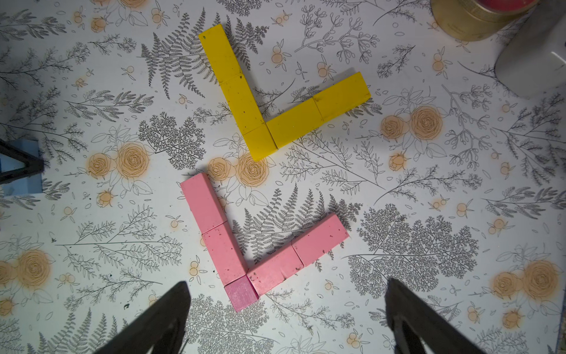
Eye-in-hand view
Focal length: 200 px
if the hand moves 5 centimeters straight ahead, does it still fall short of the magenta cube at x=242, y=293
yes

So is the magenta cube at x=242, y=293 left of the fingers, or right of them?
The answer is left.

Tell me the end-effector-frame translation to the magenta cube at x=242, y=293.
Move the gripper 5.1 centimeters to the left, 12.3 centimeters down and 8.6 centimeters forward.

